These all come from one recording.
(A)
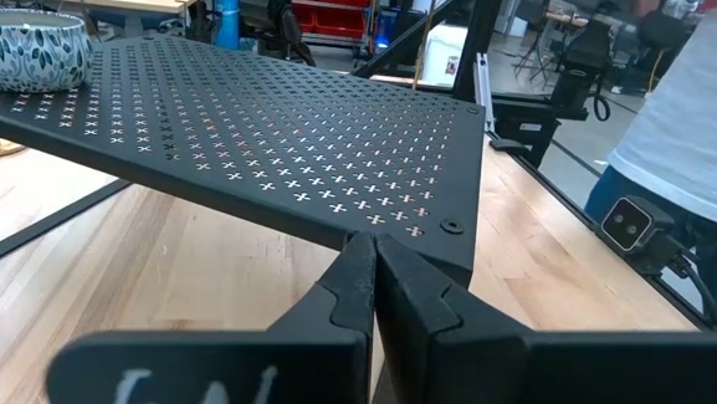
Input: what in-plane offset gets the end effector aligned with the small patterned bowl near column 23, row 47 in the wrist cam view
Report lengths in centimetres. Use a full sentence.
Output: Before approaching the small patterned bowl near column 23, row 47, the arm must first move 17.5 cm to the left and 5.1 cm up.
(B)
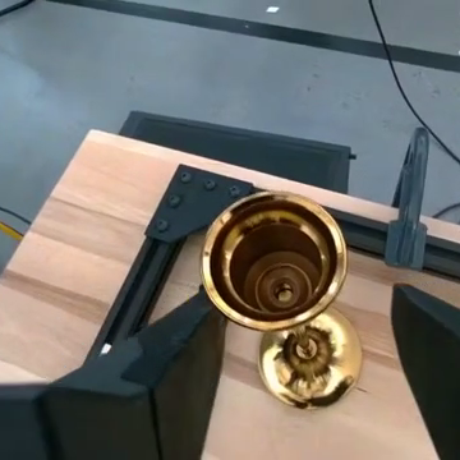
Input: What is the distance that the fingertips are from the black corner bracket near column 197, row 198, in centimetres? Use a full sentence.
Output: From the end effector fingertips to the black corner bracket near column 197, row 198 it is 20.6 cm.
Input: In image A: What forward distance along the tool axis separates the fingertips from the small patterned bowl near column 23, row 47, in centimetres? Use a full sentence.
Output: The forward distance from the fingertips along the approach axis to the small patterned bowl near column 23, row 47 is 12.2 cm.
